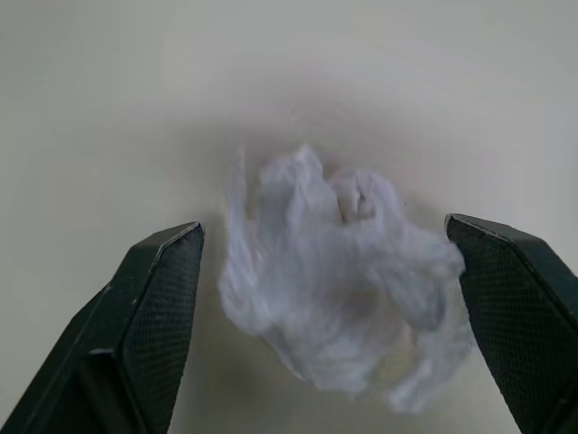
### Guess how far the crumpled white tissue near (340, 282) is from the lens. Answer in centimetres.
8.1 cm

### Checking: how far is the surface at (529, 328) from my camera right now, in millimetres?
67 mm

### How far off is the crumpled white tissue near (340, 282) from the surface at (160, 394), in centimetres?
4.0 cm

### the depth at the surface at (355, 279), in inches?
3.2 in

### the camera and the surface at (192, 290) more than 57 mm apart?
yes

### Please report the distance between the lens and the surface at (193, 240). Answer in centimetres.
9.3 cm

